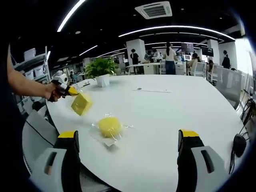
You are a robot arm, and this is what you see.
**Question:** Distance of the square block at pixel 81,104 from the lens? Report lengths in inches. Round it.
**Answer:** 12 inches.

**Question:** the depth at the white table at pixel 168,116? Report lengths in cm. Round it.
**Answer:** 31 centimetres.

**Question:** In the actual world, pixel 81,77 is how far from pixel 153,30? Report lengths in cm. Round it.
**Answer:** 554 centimetres.

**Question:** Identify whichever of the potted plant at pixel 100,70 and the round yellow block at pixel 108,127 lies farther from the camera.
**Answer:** The potted plant.

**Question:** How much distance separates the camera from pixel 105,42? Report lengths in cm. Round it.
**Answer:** 434 centimetres.

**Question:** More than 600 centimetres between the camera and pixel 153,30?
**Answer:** No.

